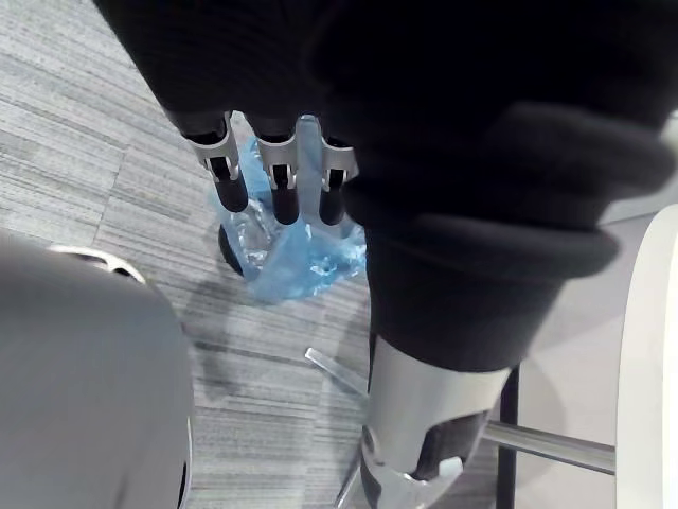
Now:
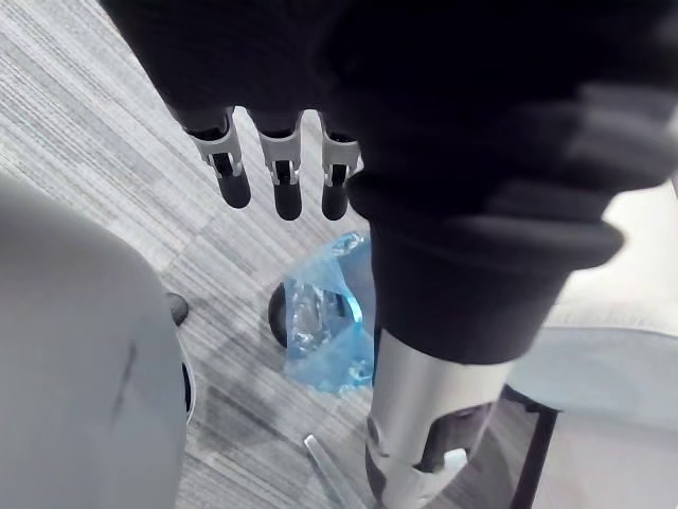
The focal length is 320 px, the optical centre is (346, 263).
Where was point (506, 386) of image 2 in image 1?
hidden
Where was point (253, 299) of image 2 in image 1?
[201, 245]
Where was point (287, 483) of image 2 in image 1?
[304, 394]
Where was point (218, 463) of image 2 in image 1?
[234, 404]
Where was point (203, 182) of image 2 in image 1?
[88, 136]
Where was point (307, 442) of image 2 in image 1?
[309, 355]
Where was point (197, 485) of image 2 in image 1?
[223, 428]
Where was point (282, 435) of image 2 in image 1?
[283, 358]
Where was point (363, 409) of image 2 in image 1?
[352, 312]
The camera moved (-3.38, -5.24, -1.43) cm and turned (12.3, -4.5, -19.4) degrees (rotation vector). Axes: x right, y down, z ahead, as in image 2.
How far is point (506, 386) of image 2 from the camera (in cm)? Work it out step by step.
In image 1: hidden, so can't triangulate
Estimated depth ≈ 90.8 cm
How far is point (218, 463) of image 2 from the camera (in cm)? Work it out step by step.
In image 1: (234, 404)
Lens distortion: small
Corrected for the turn = (234, 404) rotated by (-12.3, 4.5, 19.4) degrees = (195, 441)
Disparity in x = 195 - 218 = -23 px
Pixels from centre = 195 - 346 = -151 px
Depth = (focal length · move right - pixels from centre · move ahead) / disparity = (320 · (-3.38) - (-151) · (-1.43)) / (-23) = (-1081.6 - 215.93) / (-23) = -1297.53 / (-23) = 56.4 cm
